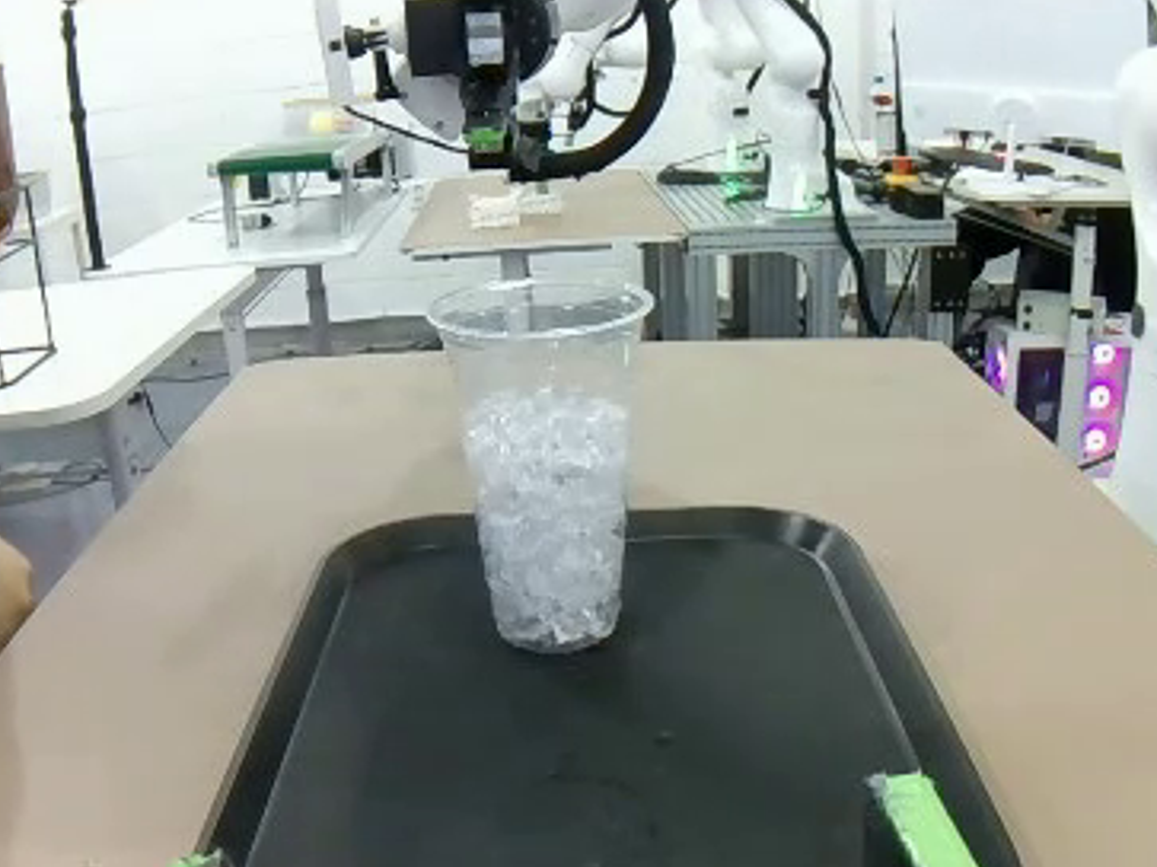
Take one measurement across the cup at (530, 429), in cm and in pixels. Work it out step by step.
Real size ≈ 15.9 cm
Endpoints: (516, 644), (540, 281)
Size in the image = sqrt((540 - 516)^2 + (644 - 281)^2) = 364 px
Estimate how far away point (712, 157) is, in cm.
298.5
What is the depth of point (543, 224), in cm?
230.9
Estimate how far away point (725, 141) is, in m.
2.955
